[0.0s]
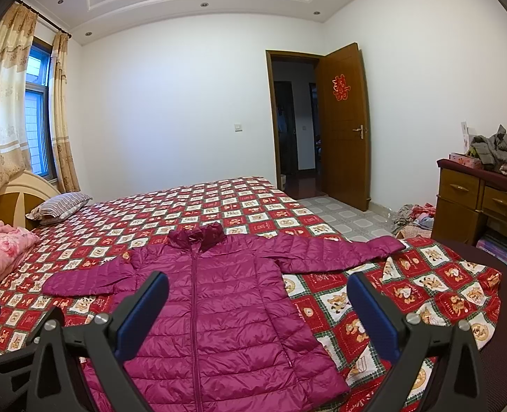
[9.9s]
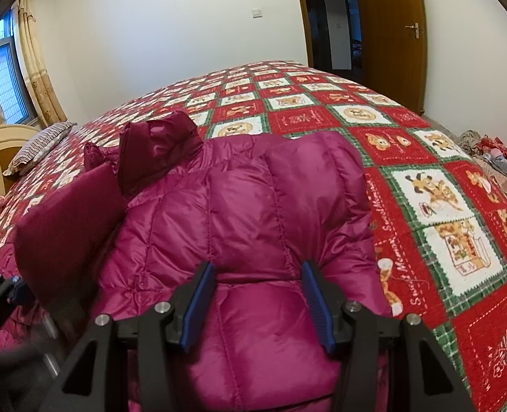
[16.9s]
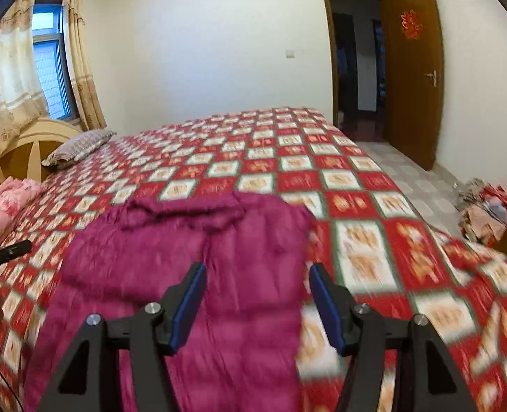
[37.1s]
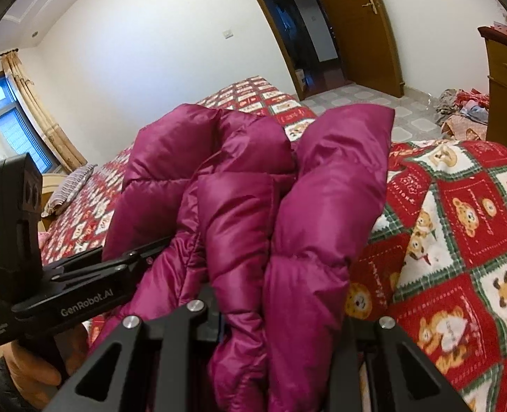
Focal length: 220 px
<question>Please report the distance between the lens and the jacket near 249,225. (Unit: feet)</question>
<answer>0.3 ft.</answer>
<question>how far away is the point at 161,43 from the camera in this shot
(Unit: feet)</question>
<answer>5.2 ft.</answer>
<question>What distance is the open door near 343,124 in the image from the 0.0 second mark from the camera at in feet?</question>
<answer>7.8 ft.</answer>
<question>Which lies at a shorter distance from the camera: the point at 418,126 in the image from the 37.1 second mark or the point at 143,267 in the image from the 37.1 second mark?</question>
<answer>The point at 143,267 in the image from the 37.1 second mark.</answer>
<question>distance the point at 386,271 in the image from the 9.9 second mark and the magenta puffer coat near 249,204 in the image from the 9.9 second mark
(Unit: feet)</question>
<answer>0.3 ft.</answer>
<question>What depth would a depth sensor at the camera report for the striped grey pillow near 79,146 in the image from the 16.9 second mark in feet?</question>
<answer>3.7 ft.</answer>
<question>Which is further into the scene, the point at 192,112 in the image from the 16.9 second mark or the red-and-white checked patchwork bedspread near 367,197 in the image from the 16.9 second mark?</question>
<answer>The point at 192,112 in the image from the 16.9 second mark.</answer>
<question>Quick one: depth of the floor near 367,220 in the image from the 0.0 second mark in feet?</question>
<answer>6.8 ft.</answer>
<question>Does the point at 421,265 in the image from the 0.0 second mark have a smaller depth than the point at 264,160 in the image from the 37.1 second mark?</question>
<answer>No.</answer>
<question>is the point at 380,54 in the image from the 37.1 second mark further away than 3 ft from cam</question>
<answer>Yes.</answer>
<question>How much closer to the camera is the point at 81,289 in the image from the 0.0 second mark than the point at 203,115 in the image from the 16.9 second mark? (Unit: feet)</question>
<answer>5.5 ft.</answer>
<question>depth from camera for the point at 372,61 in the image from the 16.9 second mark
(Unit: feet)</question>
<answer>9.4 ft.</answer>
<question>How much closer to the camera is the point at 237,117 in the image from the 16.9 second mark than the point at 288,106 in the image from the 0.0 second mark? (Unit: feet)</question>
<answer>9.6 ft.</answer>
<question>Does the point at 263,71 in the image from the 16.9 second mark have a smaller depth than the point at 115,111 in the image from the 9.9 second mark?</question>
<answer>No.</answer>
